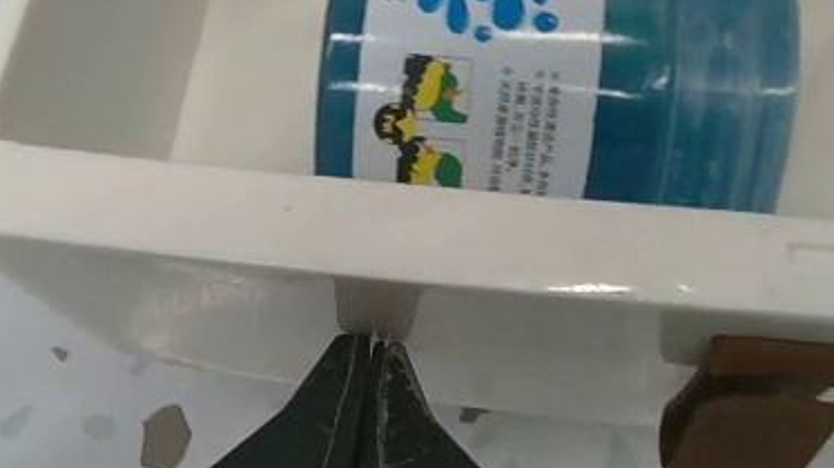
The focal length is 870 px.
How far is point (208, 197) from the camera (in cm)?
11.6
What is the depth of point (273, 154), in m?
0.197
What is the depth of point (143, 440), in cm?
24.4
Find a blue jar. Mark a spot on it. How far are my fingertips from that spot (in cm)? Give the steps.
Where the fingertips would meet: at (372, 362), depth ≈ 14.8 cm
Blue jar: at (536, 54), depth ≈ 12.8 cm
Forward = object depth - fingertip depth = 12.8 - 14.8 = -2.0 cm
Right of the fingertips ≈ 2.5 cm
Down from the fingertips ≈ -4.9 cm
Straight-line distance = sqrt(forward^2 + right^2 + down^2) = sqrt((-2.0)^2 + 2.5^2 + (-4.9)^2) = 5.9 cm
